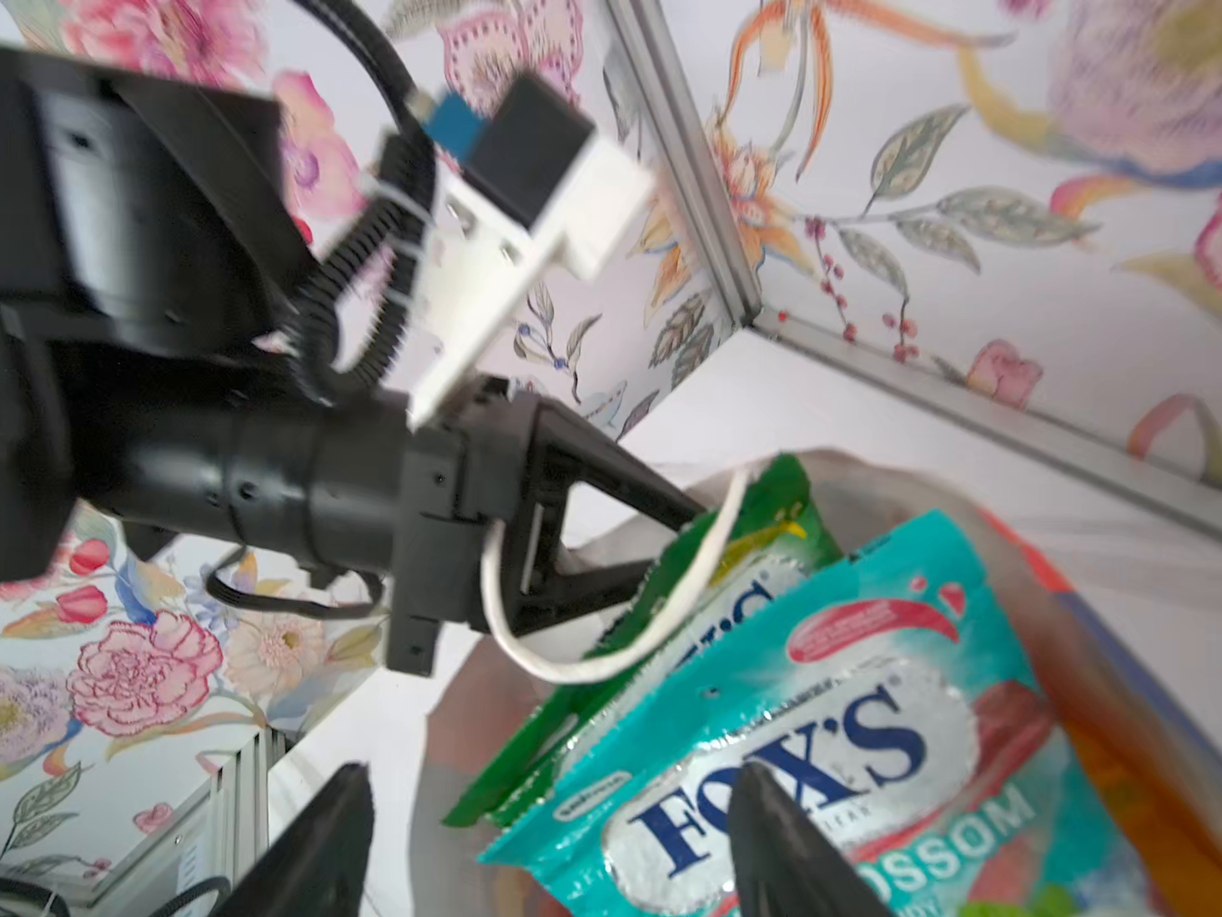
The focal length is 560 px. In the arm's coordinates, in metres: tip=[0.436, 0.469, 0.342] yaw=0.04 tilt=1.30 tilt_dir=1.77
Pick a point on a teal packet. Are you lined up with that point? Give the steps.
Teal packet: at (874, 686)
Going straight down, the gripper lands at: (690, 885)
Error right in the picture ~ 0.057 m
Error up in the picture ~ 0.027 m
Picture right, in the arm's axes = (cos(yaw), sin(yaw)) = (cos(0.04), sin(0.04)) = (0.999, 0.040)
Picture up, in the arm's axes = (-sin(yaw), cos(yaw)) = (-0.040, 0.999)
Move = error right * picture right + error up * picture up = 0.057 * (0.999, 0.040) + 0.027 * (-0.040, 0.999) = (0.056, 0.029) m
New position = tip + move = (0.436, 0.469) + (0.056, 0.029) = (0.492, 0.498) m
Distance to move = sqrt(0.056**2 + 0.029**2) = 0.063 m
Lined up (within 0.02 m)? 0.063 >= 0.02, so no
